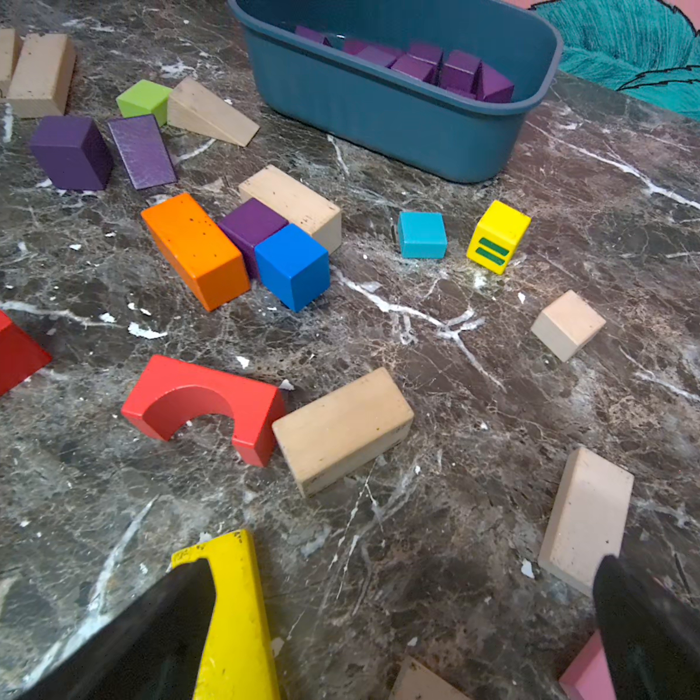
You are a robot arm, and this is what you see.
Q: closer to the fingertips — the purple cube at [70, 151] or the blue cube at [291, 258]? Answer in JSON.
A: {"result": "blue cube"}
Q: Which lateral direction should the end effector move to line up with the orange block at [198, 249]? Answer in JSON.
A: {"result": "left"}
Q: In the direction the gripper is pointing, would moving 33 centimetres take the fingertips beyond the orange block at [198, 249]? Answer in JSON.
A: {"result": true}
